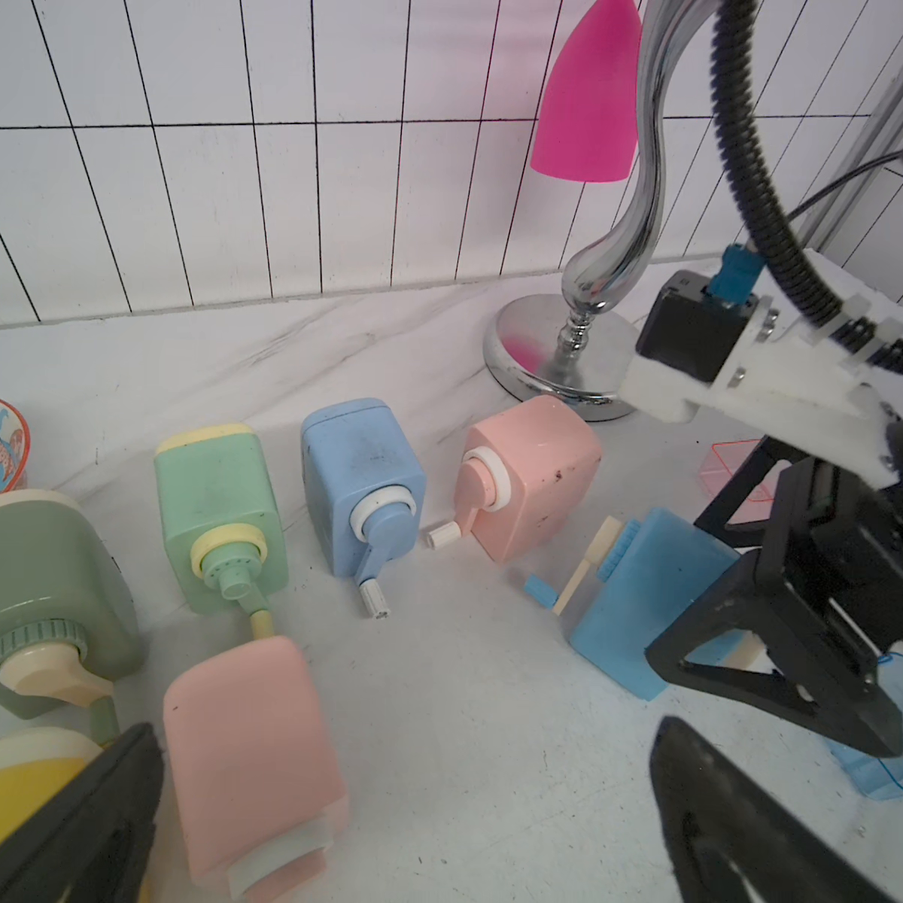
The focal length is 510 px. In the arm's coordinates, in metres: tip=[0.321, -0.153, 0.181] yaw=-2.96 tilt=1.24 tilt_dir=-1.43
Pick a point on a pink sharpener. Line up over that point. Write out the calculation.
Pink sharpener: pixel (262, 798)
Where the gripper would land: (348, 870)
Error right in the picture ≈ -0.032 m
Error up in the picture ≈ 0.009 m
Picture right, in the arm's axes = (cos(yaw), sin(yaw)) = (cos(-2.96), sin(-2.96)) = (-0.984, -0.181)
Picture up, in the arm's axes = (-sin(yaw), cos(yaw)) = (0.181, -0.984)
Move = error right × picture right + error up × picture up = -0.032 × (-0.984, -0.181) + 0.009 × (0.181, -0.984) = (0.033, -0.003) m
New position = tip + move = (0.321, -0.153) + (0.033, -0.003) = (0.354, -0.156) m
Length of the move = √(0.033² + (-0.003)²) = 0.033 m
Lined up before moving (within 0.02 m)? 0.033 ≥ 0.02, so no
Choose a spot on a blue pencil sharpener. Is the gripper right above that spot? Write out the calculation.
Blue pencil sharpener: pixel (363, 475)
Where the gripper would land: (348, 870)
Error right in the picture ≈ -0.002 m
Error up in the picture ≈ 0.137 m
Picture right, in the arm's axes = (cos(yaw), sin(yaw)) = (cos(-2.96), sin(-2.96)) = (-0.984, -0.181)
Picture up, in the arm's axes = (-sin(yaw), cos(yaw)) = (0.181, -0.984)
Move = error right × picture right + error up × picture up = -0.002 × (-0.984, -0.181) + 0.137 × (0.181, -0.984) = (0.027, -0.134) m
New position = tip + move = (0.321, -0.153) + (0.027, -0.134) = (0.348, -0.287) m
Length of the move = √(0.027² + (-0.134)²) = 0.137 m
Lined up (within 0.02 m)? 0.137 ≥ 0.02, so no
